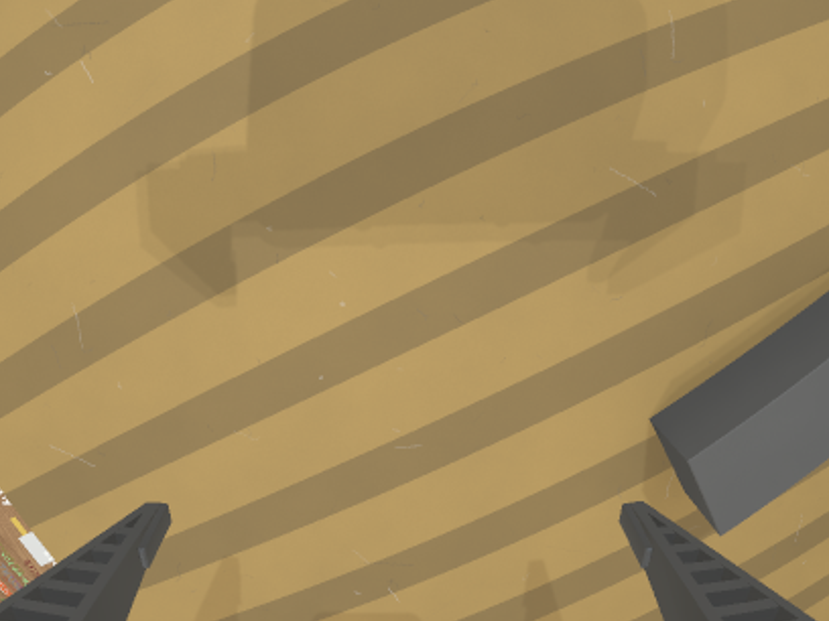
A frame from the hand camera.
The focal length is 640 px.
In the photo, does the block at (789,402) appear to the left of the hand? Write 1 for yes and 0 for no. Answer: 0
fingertips—the spot at pixel (68,226) distance in centimetres? Answer: 12.7 centimetres.
From the tips of the fingers, how far forward along the approach axis is the block at (789,402) in centimetres? Answer: 4.5 centimetres.
How far ahead along the tool axis is the spot at pixel (155,242) from the TCP in centimetres? Answer: 6.7 centimetres.
For the fingers to point straight at the spot at pixel (155,242), how much horizontal and vertical travel is needed in centimetres? Answer: Left 6.9 centimetres, up 4.4 centimetres.
